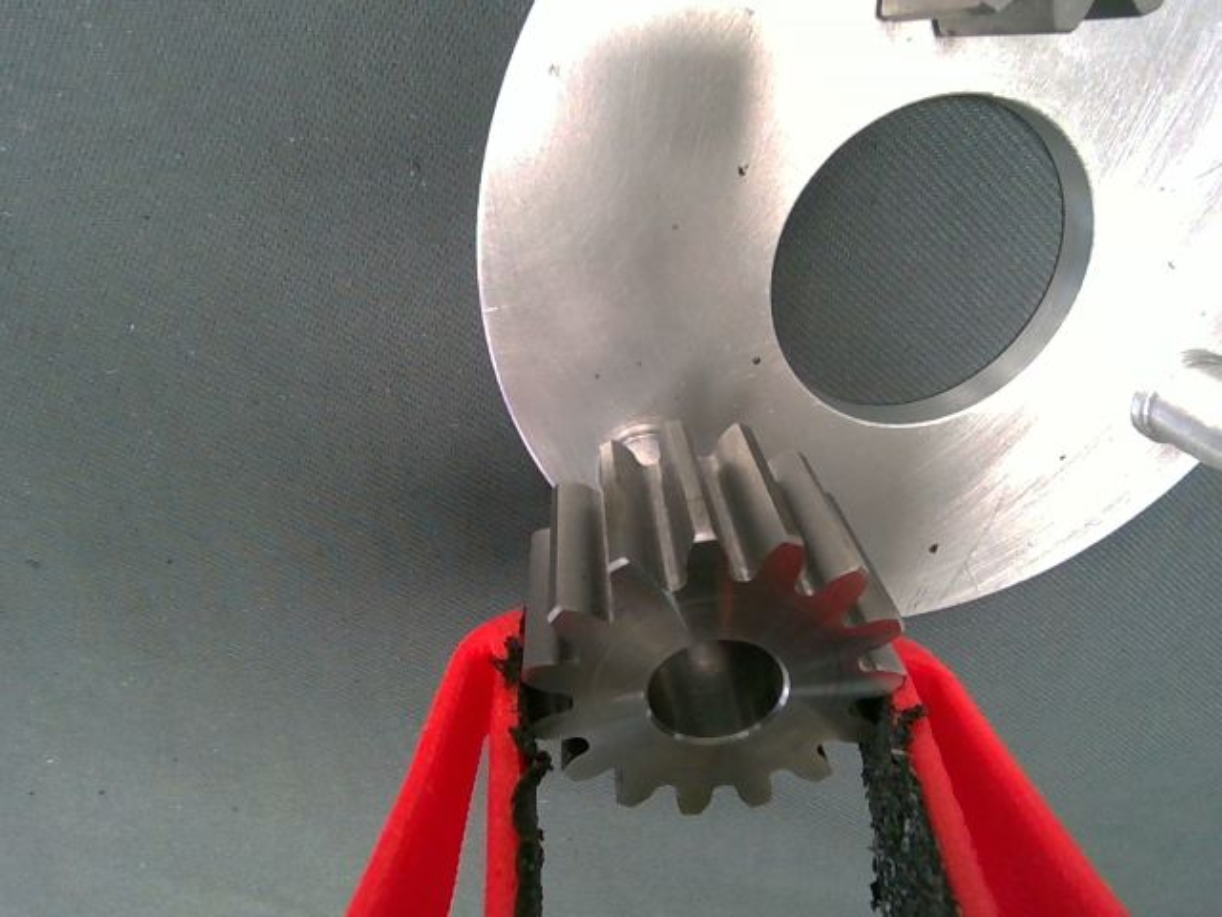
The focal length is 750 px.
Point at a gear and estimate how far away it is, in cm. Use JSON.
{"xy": [711, 621], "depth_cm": 7.6}
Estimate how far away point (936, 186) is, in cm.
11.2
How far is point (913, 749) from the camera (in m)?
0.08
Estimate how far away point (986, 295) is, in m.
0.12
